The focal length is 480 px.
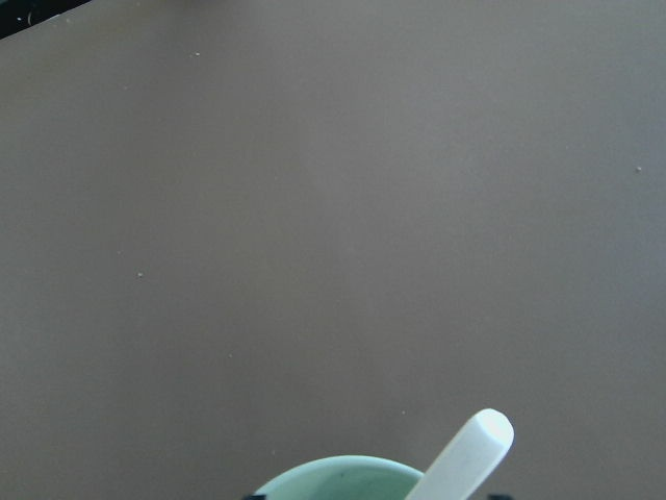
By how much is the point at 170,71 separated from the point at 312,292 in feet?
0.868

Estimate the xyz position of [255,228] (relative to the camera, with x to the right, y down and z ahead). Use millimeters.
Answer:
(-55, -14, 334)

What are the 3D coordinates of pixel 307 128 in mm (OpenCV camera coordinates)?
(-20, -91, 366)

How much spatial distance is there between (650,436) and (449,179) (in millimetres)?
179

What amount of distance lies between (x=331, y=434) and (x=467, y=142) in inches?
8.18

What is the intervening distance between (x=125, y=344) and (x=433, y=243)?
210 millimetres

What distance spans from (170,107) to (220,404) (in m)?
0.258

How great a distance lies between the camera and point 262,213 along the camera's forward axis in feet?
1.112

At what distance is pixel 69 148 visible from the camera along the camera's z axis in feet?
1.363

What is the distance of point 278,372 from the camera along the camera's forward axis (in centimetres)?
28.4

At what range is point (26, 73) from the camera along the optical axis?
1.575ft

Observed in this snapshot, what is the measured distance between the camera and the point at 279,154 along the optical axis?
360 millimetres

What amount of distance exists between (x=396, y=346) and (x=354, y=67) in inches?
9.05

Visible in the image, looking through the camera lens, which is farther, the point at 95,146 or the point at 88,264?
the point at 95,146

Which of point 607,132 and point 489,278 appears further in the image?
point 607,132

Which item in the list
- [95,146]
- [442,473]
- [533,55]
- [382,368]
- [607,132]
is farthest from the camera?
[95,146]

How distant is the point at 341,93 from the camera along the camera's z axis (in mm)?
375

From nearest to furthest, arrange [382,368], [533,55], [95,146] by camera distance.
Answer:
1. [382,368]
2. [533,55]
3. [95,146]

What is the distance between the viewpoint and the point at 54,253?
36.5 centimetres

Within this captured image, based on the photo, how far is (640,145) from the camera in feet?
0.980

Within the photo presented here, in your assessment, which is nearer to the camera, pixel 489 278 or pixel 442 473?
pixel 442 473

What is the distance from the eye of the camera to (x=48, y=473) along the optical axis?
0.287 metres

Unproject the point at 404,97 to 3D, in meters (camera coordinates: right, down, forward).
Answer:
(0.052, -0.113, 0.359)
